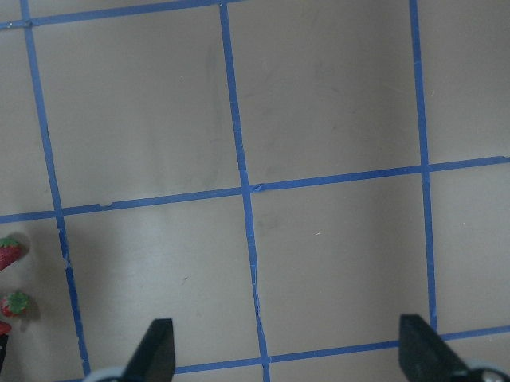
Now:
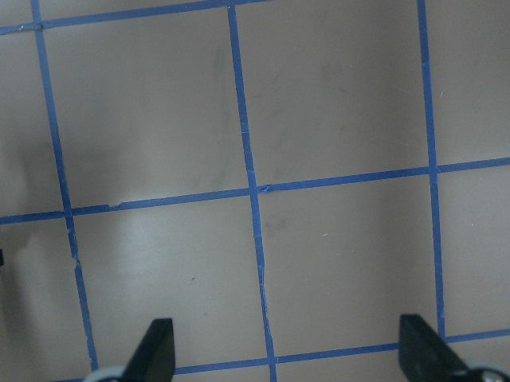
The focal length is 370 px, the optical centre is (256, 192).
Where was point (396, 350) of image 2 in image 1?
[391, 349]
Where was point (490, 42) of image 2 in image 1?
[481, 41]
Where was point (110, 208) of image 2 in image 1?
[101, 207]
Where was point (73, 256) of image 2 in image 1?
[64, 256]
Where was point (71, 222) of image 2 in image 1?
[61, 222]
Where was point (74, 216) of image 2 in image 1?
[64, 216]
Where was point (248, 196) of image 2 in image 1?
[240, 196]
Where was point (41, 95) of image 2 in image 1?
[30, 94]
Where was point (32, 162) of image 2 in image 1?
[22, 162]
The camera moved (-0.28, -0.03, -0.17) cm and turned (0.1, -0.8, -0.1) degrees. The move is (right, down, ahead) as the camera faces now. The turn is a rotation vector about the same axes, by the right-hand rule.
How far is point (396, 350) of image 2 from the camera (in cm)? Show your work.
Same point in image 1: (391, 349)
Lens distortion: small
Corrected for the turn = (391, 349) rotated by (-0.1, 0.8, 0.1) degrees = (397, 351)
Parallax in x = 397 - 396 = 1 px, too small to triangulate
Depth ≈ 50.4 cm
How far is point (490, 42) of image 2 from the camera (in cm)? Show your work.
Same point in image 1: (481, 41)
Lens distortion: small
Corrected for the turn = (481, 41) rotated by (-0.1, 0.8, 0.1) degrees = (488, 41)
Parallax in x = 488 - 490 = -2 px, too small to triangulate
Depth ≈ 46.3 cm
